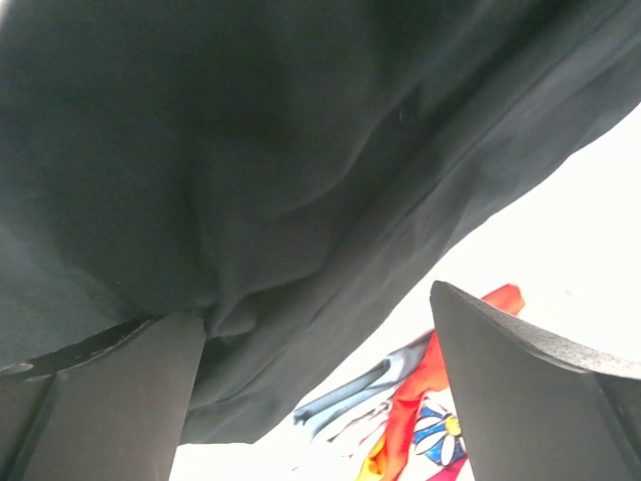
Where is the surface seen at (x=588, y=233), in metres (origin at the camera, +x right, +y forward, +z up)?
(0.280, 0.407, 0.012)

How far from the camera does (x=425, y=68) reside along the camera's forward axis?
0.420 ft

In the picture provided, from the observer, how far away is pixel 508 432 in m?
0.089

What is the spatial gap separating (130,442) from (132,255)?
1.98 inches

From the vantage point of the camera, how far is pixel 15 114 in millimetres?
86

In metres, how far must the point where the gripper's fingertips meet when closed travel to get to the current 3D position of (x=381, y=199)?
0.044

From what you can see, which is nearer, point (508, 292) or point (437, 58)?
point (437, 58)

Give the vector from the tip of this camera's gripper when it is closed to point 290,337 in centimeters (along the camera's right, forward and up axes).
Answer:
(-1.2, 1.5, -2.1)

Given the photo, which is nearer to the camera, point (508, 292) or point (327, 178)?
point (327, 178)

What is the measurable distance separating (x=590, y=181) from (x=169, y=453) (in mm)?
330

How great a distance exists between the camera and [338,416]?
356 millimetres

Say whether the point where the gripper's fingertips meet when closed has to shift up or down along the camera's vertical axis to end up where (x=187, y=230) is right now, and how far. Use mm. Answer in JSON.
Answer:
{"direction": "up", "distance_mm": 22}

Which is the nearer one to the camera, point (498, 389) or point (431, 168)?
point (498, 389)

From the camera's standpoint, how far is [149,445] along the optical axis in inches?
3.91

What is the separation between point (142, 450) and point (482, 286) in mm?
318

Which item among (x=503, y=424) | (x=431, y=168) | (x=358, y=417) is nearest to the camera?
(x=503, y=424)

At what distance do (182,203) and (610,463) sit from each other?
113mm

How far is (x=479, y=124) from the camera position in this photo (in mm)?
154

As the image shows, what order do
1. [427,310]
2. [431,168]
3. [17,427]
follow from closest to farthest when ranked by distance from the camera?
[17,427] → [431,168] → [427,310]

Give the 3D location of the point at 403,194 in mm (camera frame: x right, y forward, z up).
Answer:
(32, 154, 20)

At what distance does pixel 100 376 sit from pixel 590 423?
0.089 m

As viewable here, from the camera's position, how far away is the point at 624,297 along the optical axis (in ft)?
2.029

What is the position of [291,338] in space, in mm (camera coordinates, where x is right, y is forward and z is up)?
(-13, 166, -39)

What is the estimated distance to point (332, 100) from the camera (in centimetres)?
11.6

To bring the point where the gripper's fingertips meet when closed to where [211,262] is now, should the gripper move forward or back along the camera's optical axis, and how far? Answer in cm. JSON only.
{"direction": "back", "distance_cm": 2.1}

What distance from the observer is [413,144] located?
15.0cm

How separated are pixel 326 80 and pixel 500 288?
0.340 metres
